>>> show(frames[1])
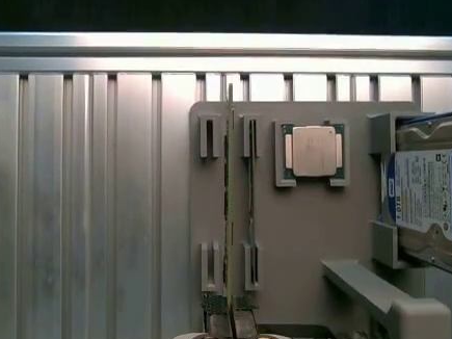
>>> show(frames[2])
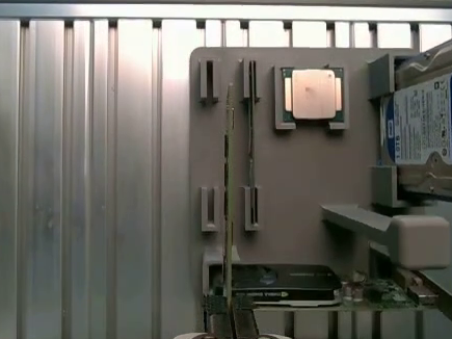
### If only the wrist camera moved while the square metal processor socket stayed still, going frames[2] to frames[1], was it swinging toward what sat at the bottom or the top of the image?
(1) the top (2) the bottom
(1) the top

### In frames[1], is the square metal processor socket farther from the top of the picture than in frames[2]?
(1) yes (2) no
(1) yes

